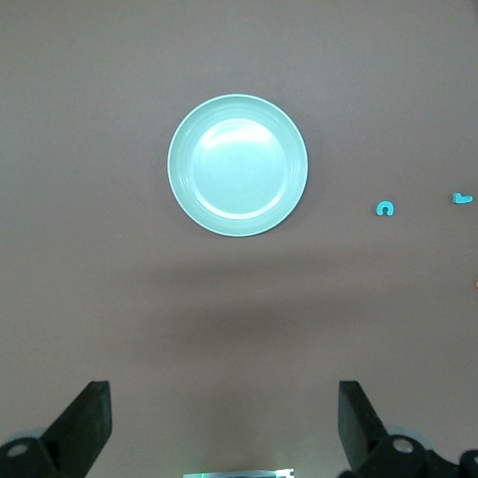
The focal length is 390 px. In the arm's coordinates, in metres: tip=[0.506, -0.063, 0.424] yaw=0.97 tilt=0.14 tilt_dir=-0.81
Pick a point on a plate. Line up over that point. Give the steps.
Plate: pixel (237, 159)
Where the gripper would land: (250, 223)
Gap right in the picture ≈ -0.018 m
Gap up in the picture ≈ 0.092 m
Picture right, in the arm's axes = (cos(yaw), sin(yaw)) = (cos(0.97), sin(0.97)) = (0.565, 0.825)
Picture up, in the arm's axes = (-sin(yaw), cos(yaw)) = (-0.825, 0.565)
Move = gap right · picture right + gap up · picture up = -0.018 · (0.565, 0.825) + 0.092 · (-0.825, 0.565) = (-0.086, 0.037) m
New position = tip + move = (0.506, -0.063) + (-0.086, 0.037) = (0.420, -0.026) m
Length of the move = √((-0.086)² + 0.037²) = 0.094 m
Lined up to begin with (within 0.02 m)? 0.094 ≥ 0.02, so no
